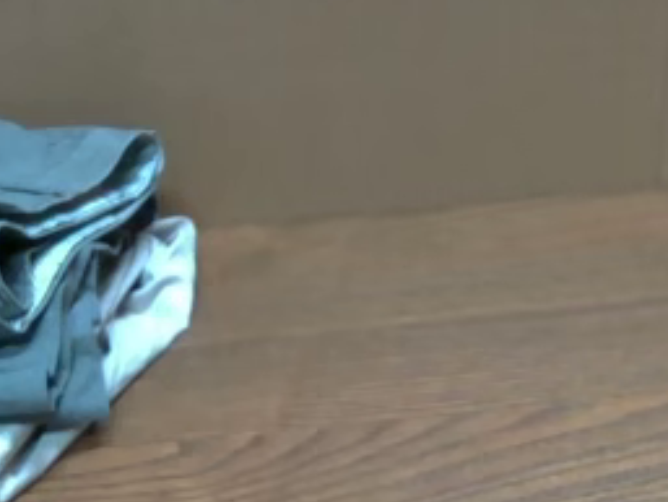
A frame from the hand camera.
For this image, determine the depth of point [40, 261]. 414mm
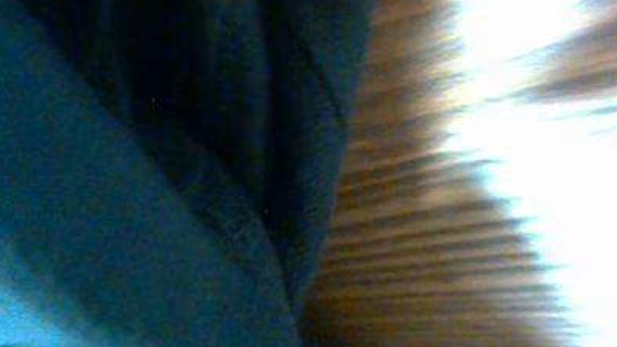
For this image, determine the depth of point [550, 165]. 99mm
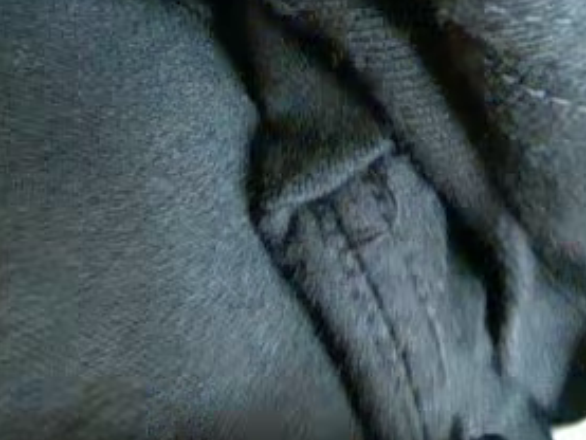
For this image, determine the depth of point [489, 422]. 88mm
